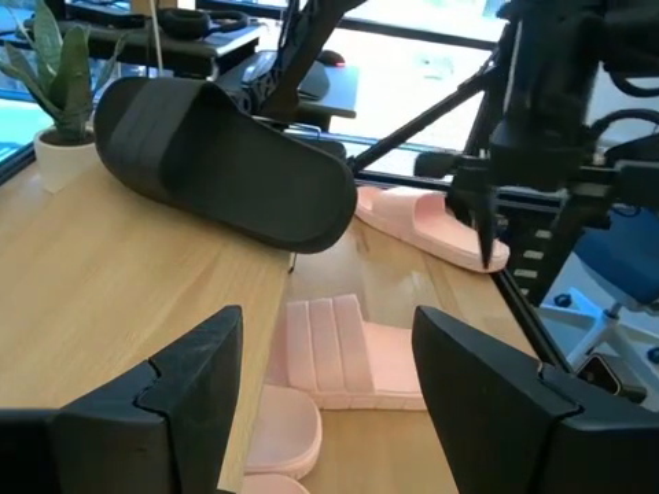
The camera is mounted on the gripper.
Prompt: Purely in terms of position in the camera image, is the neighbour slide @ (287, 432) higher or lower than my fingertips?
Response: lower

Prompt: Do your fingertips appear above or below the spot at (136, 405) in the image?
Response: above

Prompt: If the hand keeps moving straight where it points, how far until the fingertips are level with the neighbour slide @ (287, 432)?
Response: 18.4 centimetres

